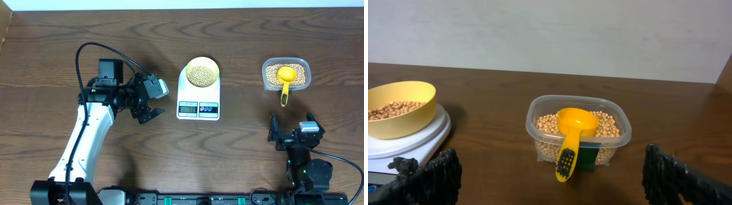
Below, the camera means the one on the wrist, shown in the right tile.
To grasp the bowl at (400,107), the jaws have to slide left.
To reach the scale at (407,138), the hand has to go left.
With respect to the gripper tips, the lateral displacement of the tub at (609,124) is 10.0 centimeters right.
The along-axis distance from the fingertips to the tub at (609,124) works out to 19.4 centimeters.
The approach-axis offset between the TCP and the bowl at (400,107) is 21.6 centimeters.
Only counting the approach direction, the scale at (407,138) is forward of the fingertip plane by 15.6 centimeters.
